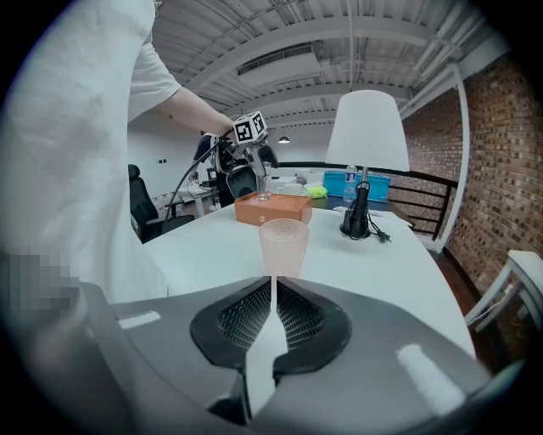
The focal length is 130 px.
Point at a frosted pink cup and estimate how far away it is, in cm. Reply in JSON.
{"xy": [283, 245], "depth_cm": 16.0}
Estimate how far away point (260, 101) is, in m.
3.122
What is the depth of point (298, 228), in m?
0.218
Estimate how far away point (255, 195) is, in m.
0.523
